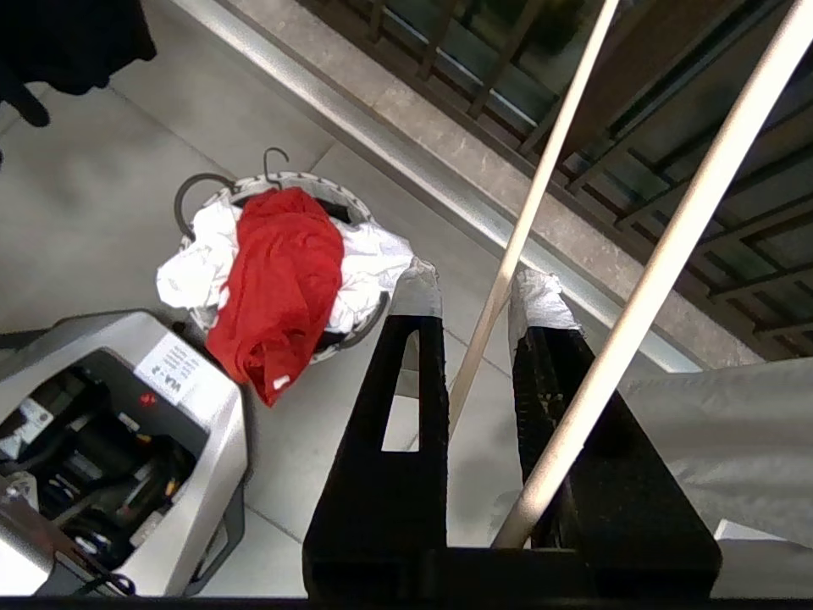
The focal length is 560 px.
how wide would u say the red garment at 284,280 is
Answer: Approximately 19.4 centimetres
